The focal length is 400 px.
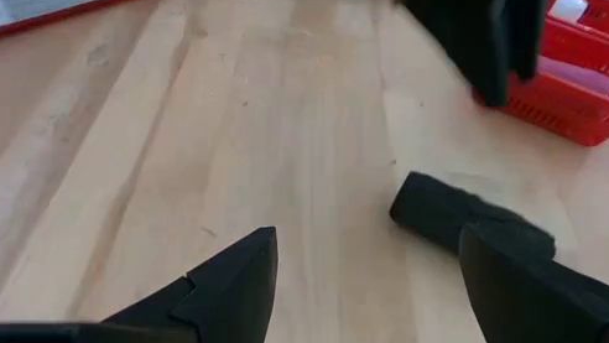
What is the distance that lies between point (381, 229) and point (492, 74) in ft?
0.416

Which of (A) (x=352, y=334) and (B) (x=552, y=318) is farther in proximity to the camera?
(A) (x=352, y=334)

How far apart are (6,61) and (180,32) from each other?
146 millimetres

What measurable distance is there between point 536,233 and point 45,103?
1.228 ft

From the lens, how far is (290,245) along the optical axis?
0.264m

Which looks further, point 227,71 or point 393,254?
point 227,71

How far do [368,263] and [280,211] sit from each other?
70mm

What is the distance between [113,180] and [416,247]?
0.702 ft

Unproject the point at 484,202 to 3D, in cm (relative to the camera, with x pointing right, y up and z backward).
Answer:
(11.9, -2.0, -25.7)

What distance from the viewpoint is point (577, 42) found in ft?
1.309

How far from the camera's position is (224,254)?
0.087 m

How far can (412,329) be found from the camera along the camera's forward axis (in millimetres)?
235

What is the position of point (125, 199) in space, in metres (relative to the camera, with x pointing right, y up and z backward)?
(-0.118, -0.019, -0.273)

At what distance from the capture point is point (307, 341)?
226mm

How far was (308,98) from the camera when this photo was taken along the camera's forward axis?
1.194 feet

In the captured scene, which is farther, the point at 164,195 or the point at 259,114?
the point at 259,114

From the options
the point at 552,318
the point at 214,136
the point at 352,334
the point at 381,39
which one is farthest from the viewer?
the point at 381,39

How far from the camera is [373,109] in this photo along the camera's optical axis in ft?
1.198

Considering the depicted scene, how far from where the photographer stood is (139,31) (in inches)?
15.84

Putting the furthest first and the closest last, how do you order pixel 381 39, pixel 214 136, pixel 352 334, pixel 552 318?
pixel 381 39 > pixel 214 136 > pixel 352 334 > pixel 552 318

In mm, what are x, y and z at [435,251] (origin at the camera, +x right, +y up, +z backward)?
(91, -56, -272)

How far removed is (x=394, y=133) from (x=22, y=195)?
27.6cm

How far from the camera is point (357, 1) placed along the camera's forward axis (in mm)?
502
